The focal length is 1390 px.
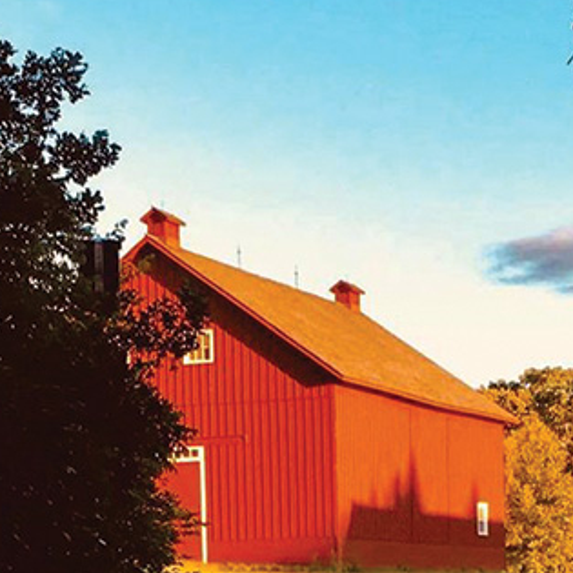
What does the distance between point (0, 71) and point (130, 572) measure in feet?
13.0

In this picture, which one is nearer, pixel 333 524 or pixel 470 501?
pixel 333 524

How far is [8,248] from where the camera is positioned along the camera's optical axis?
938 centimetres

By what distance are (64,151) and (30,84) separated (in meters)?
0.52

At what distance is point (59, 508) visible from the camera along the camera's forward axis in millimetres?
9587

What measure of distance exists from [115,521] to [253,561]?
97.2 ft

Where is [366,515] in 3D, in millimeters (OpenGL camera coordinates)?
(2332, -6682, -40337)

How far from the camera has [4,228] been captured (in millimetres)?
9411

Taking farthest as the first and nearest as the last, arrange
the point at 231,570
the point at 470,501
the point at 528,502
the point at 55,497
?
the point at 528,502 > the point at 470,501 > the point at 231,570 > the point at 55,497

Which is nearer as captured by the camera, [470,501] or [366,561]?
[366,561]

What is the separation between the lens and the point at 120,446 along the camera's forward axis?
1068 centimetres

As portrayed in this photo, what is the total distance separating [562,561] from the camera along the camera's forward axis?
186ft

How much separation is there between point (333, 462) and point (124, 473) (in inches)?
1122

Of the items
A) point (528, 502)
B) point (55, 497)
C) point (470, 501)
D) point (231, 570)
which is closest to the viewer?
point (55, 497)

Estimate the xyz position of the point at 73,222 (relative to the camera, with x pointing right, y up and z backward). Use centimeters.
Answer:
(-150, 45, -992)

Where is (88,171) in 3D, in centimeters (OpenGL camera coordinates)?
(-141, 82, -1003)

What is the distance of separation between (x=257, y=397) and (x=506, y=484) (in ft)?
63.3

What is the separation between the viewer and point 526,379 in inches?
2530

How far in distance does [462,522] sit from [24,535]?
1509 inches

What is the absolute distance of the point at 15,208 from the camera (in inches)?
368

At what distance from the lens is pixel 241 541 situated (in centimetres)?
3984

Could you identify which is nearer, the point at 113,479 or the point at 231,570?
the point at 113,479

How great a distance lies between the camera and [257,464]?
131 feet
